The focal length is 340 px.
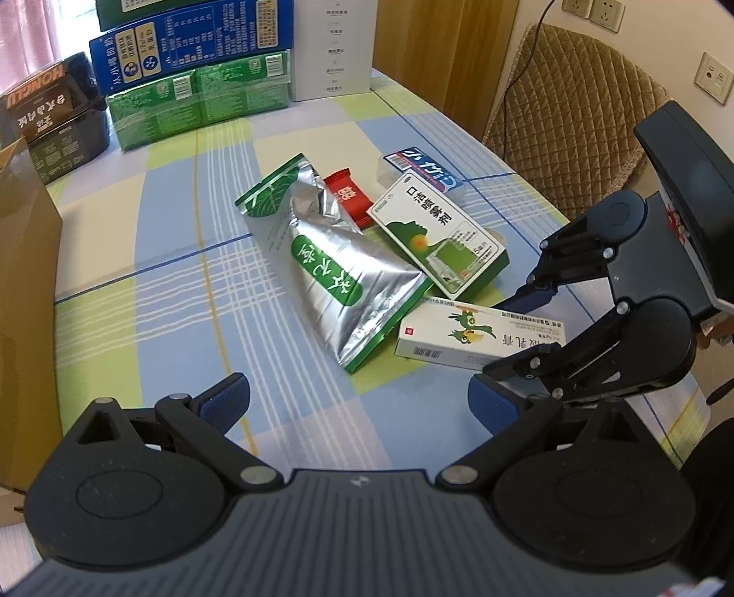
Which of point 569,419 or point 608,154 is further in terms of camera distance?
point 608,154

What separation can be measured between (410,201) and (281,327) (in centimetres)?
14.3

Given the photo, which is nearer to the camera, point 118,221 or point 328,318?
point 328,318

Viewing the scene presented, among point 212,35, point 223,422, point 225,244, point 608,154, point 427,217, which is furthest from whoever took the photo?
point 608,154

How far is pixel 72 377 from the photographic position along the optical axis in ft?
0.628

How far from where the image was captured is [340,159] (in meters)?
0.372

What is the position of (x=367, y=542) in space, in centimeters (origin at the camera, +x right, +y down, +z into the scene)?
(0.0, 3.8, 4.4)

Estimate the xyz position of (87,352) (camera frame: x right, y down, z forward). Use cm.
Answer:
(-22.5, 4.5, 20.7)

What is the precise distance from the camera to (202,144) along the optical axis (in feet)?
1.245

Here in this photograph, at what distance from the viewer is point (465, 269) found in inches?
9.36

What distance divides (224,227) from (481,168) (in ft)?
1.001

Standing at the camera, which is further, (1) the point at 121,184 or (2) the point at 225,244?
(1) the point at 121,184

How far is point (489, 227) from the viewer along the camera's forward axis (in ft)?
1.067

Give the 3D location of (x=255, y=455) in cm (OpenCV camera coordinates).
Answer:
(-6.7, 9.5, 18.5)

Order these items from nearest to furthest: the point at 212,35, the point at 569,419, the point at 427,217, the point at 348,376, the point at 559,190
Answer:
1. the point at 569,419
2. the point at 348,376
3. the point at 427,217
4. the point at 212,35
5. the point at 559,190

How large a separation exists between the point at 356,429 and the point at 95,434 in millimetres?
157

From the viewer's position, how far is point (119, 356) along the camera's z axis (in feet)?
0.690

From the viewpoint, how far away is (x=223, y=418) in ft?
0.365

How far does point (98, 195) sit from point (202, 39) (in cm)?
23.8

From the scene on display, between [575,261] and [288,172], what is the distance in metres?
0.241

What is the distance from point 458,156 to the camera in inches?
15.70

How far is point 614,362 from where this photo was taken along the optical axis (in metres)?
0.137

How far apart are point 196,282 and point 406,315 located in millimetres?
171
